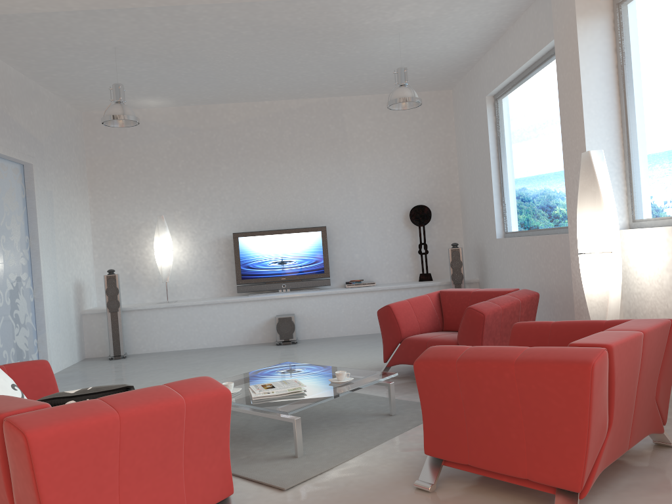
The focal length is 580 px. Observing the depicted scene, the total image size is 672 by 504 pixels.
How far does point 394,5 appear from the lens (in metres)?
5.57

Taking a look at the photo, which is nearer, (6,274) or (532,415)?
(532,415)

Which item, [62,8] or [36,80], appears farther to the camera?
[36,80]

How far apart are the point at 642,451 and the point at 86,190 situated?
772 cm

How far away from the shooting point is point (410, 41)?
259 inches

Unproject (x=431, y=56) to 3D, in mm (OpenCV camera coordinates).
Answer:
(1175, -2410, 7160)

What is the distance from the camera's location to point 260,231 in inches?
332

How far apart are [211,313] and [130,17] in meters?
4.02

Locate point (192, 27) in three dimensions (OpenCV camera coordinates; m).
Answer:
(-1.41, -2.21, 5.73)

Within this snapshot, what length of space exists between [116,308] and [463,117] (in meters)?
5.46

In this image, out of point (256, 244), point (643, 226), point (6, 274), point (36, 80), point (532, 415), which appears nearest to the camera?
point (532, 415)

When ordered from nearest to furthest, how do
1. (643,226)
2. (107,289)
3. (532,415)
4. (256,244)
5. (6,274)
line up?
(532,415), (643,226), (6,274), (107,289), (256,244)

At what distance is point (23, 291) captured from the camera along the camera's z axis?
6506 mm

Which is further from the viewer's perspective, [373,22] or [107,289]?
[107,289]

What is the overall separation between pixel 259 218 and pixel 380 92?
2610mm

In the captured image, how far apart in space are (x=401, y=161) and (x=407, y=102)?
2.40 m

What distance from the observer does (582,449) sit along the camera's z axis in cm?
238

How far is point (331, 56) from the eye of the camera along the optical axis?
6879 mm

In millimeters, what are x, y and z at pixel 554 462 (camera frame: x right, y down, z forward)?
(925, 892, 2468)

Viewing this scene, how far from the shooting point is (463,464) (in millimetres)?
2838

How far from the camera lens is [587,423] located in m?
2.35

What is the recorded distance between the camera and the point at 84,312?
25.8 feet

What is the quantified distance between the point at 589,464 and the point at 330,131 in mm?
6957
